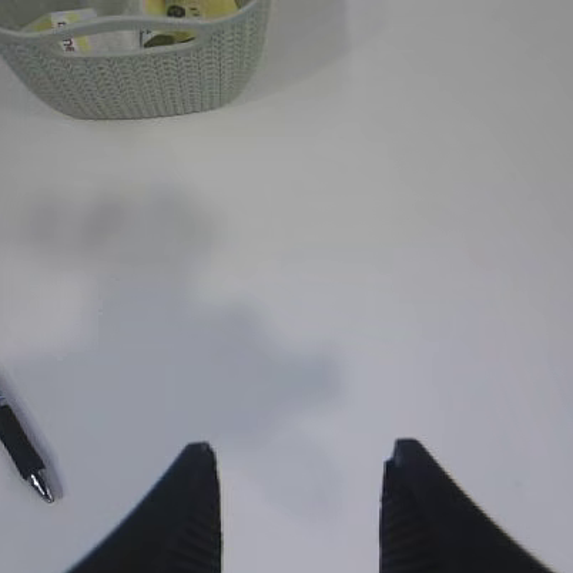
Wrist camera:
- my fingertips and the basket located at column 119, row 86, less than 0.5 m apart?
(a) No
(b) Yes
- (b)
